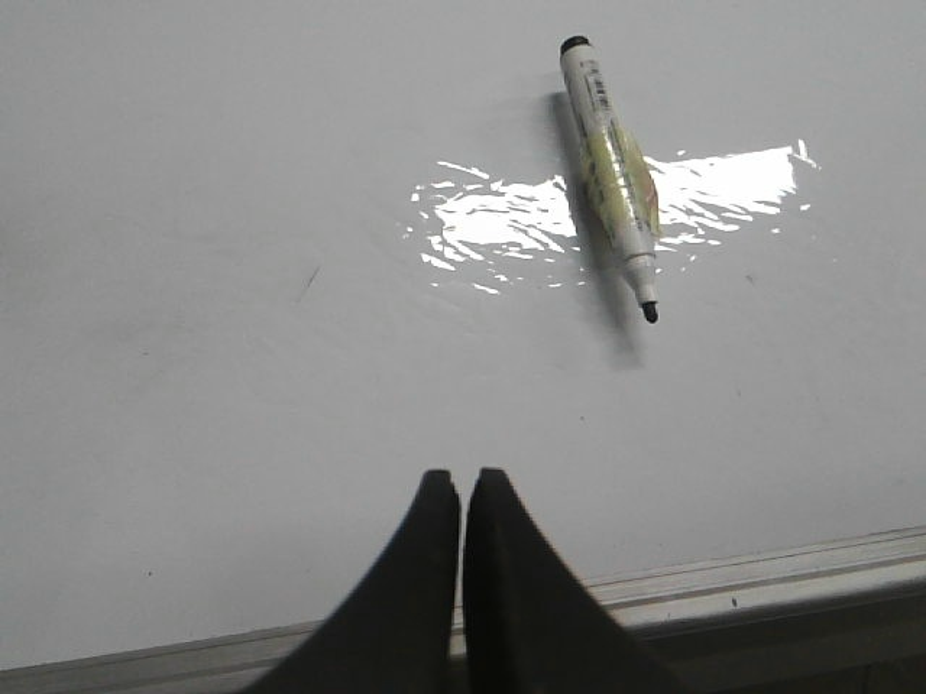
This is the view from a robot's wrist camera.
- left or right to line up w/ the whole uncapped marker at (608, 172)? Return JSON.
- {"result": "right"}
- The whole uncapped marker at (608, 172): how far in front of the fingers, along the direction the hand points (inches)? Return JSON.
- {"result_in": 7.5}
